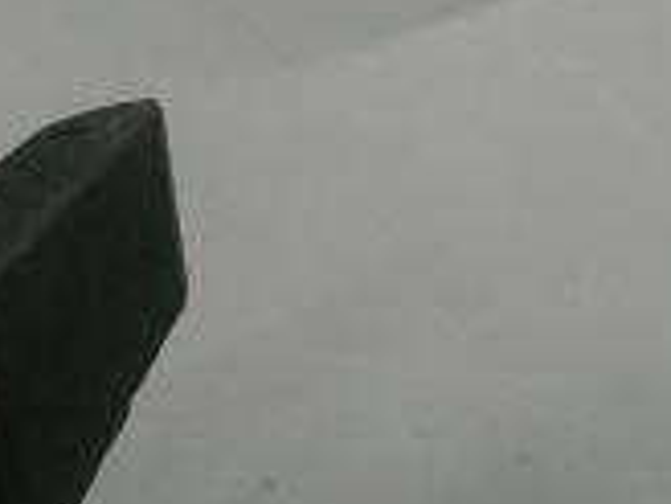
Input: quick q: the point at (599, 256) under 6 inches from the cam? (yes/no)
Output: no
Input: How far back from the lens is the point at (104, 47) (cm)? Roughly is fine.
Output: 25
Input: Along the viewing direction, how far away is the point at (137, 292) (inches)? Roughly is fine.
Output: 4
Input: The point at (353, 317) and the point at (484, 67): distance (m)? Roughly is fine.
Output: 0.09
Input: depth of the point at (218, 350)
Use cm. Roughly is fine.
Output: 17
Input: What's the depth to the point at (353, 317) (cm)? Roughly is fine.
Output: 18
